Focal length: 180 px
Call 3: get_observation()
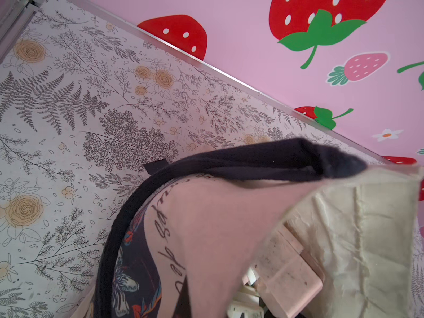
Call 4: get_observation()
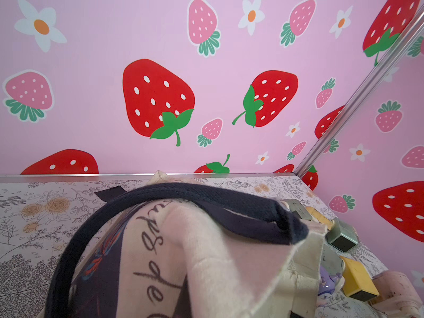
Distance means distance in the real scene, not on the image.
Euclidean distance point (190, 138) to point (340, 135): 61.2 centimetres
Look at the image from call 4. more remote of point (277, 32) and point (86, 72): Point (277, 32)
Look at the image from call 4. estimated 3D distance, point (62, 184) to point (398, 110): 96.9 centimetres
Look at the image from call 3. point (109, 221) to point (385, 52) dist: 55.4 centimetres
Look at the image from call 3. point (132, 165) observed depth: 29.3 centimetres
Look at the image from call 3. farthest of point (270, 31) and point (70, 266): Point (270, 31)
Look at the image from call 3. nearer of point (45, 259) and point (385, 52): Point (45, 259)
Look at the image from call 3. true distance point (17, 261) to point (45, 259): 2.9 centimetres
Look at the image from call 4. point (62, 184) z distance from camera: 39.1 centimetres
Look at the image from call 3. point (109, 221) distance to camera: 26.1 centimetres
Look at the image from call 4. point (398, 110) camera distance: 59.5 centimetres
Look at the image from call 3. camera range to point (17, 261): 21.1 centimetres
